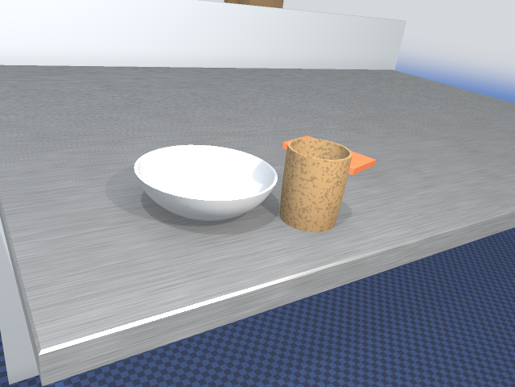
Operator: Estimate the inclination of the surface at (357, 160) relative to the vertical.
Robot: 90 degrees
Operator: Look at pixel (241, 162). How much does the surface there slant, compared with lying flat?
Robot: 63 degrees
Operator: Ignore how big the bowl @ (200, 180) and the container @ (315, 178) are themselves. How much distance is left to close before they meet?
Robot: 0.6 centimeters
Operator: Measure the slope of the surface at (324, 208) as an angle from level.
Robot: 87 degrees
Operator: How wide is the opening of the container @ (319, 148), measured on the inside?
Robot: 5.9 centimeters
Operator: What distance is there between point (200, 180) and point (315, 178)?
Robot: 14.8 centimeters
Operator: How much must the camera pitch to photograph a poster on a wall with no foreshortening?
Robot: 25 degrees
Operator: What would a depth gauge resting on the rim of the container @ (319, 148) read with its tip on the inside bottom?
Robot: 7.2 centimeters
